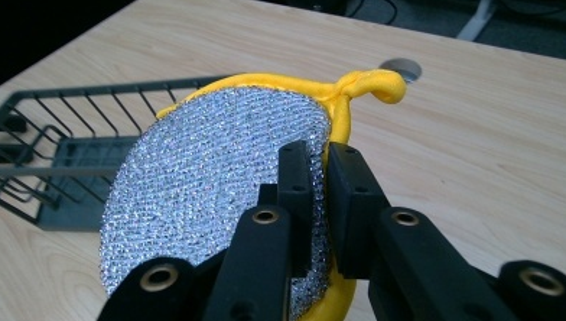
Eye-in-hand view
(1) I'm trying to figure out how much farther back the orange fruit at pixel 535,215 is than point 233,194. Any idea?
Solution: There isn't an orange fruit in this view.
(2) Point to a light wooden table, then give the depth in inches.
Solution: 491,151, 11 inches
